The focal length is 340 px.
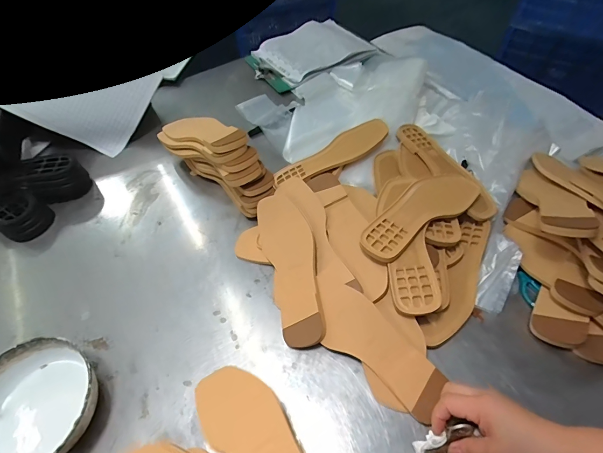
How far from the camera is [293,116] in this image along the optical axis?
754 millimetres

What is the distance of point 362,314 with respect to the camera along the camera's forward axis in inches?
18.61

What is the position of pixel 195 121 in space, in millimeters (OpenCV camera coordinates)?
(-208, -207, 679)

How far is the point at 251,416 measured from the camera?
1.299 ft

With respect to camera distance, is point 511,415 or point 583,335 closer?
point 511,415

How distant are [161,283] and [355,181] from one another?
1.215 feet

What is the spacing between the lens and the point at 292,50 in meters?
0.86

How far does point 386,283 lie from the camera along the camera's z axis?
1.624 ft

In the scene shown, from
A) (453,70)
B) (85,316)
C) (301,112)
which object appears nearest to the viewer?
(85,316)

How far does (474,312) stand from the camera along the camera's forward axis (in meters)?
0.50

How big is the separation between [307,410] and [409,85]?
631 mm

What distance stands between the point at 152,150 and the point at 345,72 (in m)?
0.46

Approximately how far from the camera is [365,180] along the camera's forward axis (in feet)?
2.02

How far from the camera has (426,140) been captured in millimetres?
646

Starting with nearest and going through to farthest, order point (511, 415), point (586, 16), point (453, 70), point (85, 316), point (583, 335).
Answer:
point (511, 415) < point (583, 335) < point (85, 316) < point (453, 70) < point (586, 16)

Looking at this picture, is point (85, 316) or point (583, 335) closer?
point (583, 335)

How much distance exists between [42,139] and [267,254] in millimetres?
589

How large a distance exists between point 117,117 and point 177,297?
0.43 metres

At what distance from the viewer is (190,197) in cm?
65.7

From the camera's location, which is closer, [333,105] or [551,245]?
[551,245]

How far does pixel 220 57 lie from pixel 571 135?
1.52 metres

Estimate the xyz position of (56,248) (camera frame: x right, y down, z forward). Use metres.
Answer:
(-0.426, 0.039, 0.598)

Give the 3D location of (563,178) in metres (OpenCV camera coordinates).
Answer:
(0.409, -0.074, 0.538)
